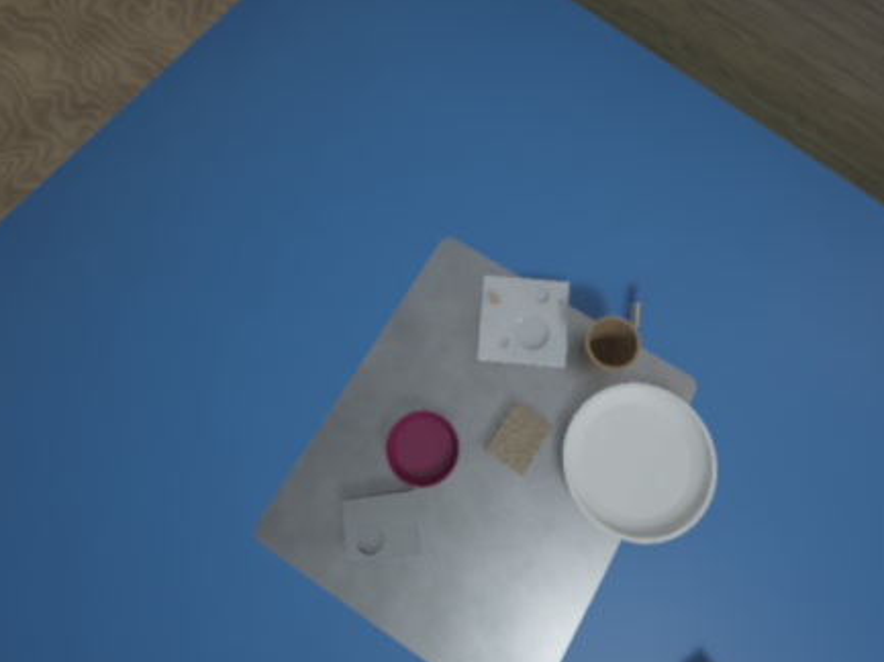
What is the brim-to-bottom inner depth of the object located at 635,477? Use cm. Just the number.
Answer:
2
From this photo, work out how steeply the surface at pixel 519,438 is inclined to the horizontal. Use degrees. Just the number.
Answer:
0
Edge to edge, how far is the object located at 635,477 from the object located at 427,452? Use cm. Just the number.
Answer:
12
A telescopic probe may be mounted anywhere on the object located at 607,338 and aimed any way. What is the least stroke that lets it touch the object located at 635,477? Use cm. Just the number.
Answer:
2
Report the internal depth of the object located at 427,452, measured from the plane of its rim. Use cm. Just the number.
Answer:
2
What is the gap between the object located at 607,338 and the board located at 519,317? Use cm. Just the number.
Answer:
2
